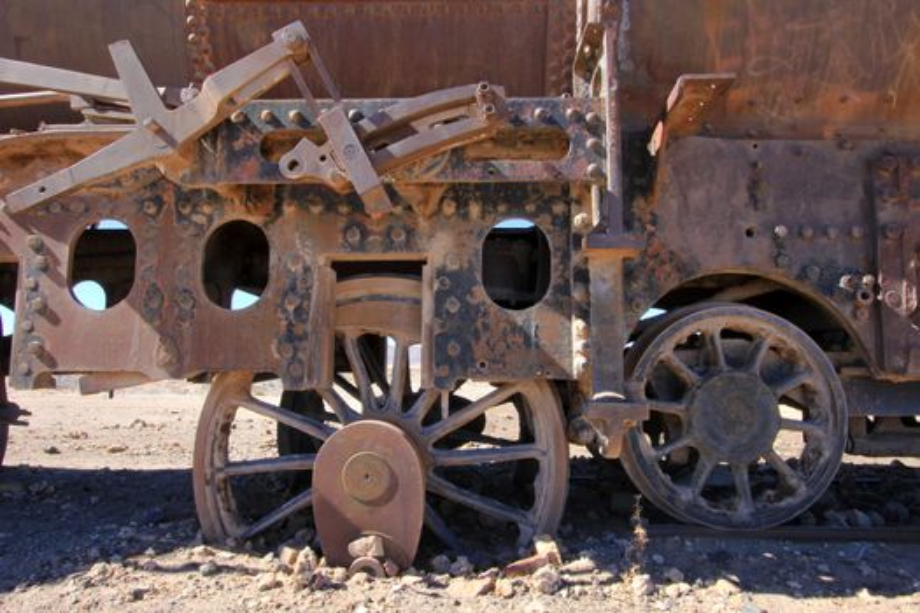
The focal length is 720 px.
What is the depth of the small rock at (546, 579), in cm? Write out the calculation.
Opposite edges: (530, 581), (562, 581)
True size ≈ 13.4 cm
Size in pixels = 562 - 530 = 32 px
Depth = focal length · true size / size in pixels = 720 · 13.4 / 32 = 301.5 cm
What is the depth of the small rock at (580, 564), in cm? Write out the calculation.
Opposite edges: (560, 568), (596, 565)
True size ≈ 16.3 cm
Size in pixels = √((596 - 560)² + (568 - 565)²) = 36 px
Depth = focal length · true size / size in pixels = 720 · 16.3 / 36 = 326.0 cm
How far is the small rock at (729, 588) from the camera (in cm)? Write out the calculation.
Opposite edges: (716, 580), (741, 592)
True size ≈ 11.7 cm
Size in pixels = √((741 - 716)² + (592 - 580)²) = 28 px
Depth = focal length · true size / size in pixels = 720 · 11.7 / 28 = 300.9 cm
